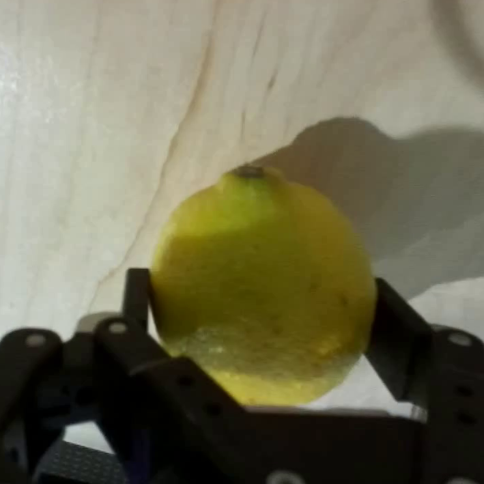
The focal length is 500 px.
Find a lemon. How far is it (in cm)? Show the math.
Position in the image: (264, 283)
Endpoints: (169, 219), (360, 354)
Size in the image = √((360 - 169)² + (354 - 219)²) = 234 px
Physical size ≈ 6.6 cm
Depth = focal length · physical size / size in the image = 500 · 6.6 / 234 = 14.1 cm
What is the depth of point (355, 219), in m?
0.184
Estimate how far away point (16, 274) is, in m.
0.207
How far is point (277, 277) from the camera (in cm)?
13.2
